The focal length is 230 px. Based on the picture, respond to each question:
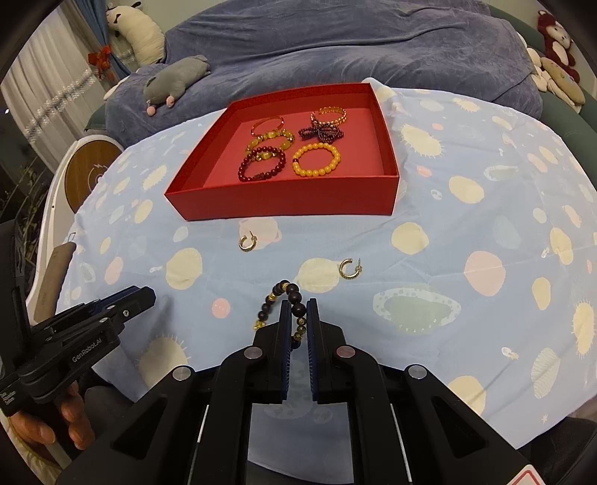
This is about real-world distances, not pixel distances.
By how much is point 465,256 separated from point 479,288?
0.03m

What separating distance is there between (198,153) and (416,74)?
844 mm

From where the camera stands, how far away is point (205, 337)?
18.4 cm

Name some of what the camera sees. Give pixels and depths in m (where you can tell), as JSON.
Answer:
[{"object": "dark bead bracelet", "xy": [291, 298]}, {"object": "red tray", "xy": [283, 203], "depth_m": 0.215}]

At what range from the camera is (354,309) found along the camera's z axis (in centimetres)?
17.2

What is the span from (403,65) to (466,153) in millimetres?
695

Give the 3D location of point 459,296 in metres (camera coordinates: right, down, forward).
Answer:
(0.130, 0.037, 0.155)

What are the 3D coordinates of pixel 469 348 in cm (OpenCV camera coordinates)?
(13.1, 7.5, 13.1)

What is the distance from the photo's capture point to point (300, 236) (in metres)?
0.22

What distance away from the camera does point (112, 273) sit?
255mm

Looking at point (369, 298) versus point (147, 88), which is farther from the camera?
point (147, 88)

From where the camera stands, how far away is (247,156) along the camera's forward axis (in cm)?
28.8

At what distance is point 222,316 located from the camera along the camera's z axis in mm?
191

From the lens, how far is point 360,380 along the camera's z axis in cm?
5.9

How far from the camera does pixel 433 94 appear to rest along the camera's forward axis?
0.33 m

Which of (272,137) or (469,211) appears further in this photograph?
(272,137)

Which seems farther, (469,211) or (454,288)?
(469,211)

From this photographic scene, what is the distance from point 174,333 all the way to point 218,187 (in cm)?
14.8
